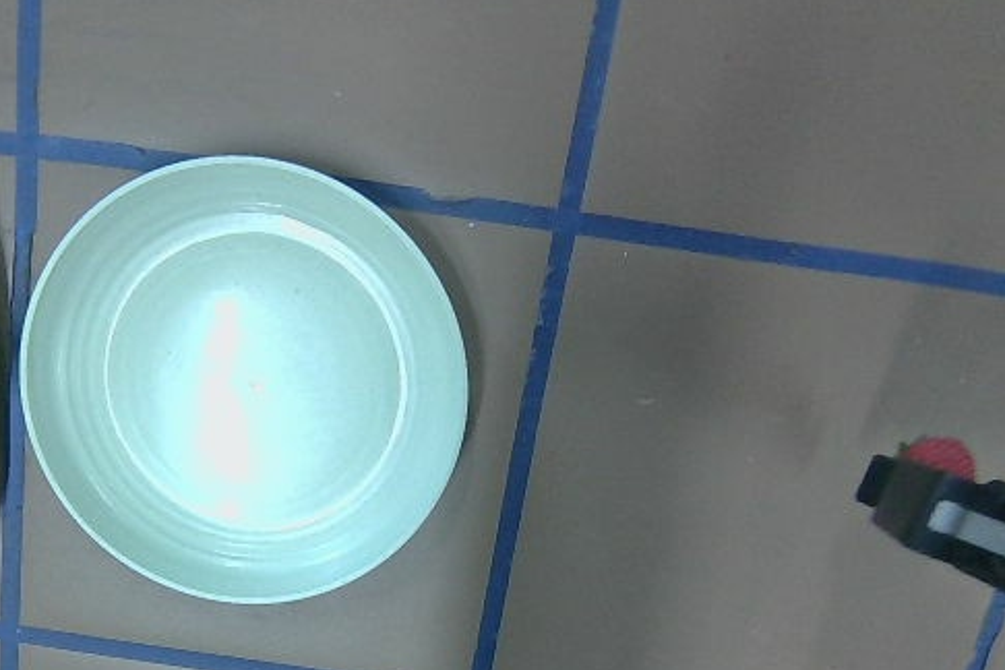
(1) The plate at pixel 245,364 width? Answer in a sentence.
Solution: For the plate at pixel 245,364, the width is 19.6 cm.
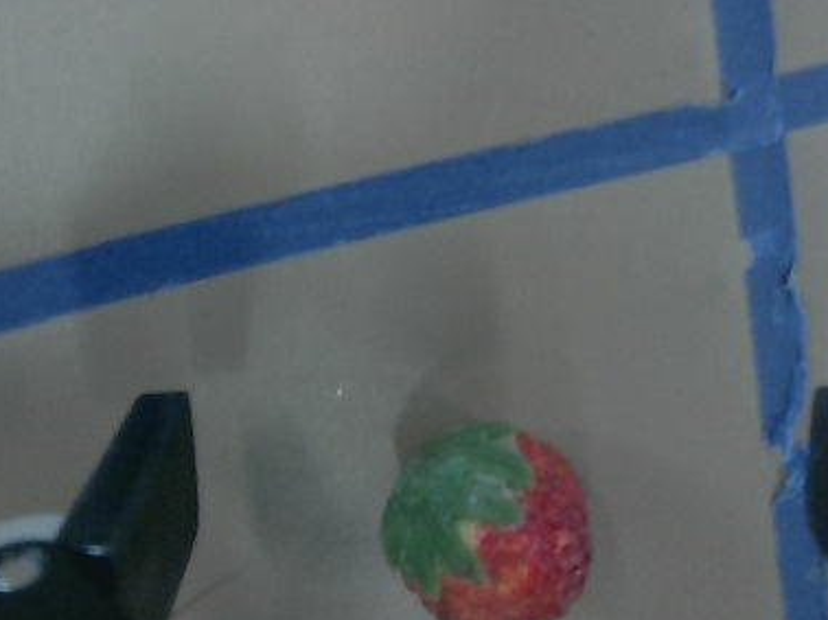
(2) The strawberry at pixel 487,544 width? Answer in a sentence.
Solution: For the strawberry at pixel 487,544, the width is 3.1 cm.
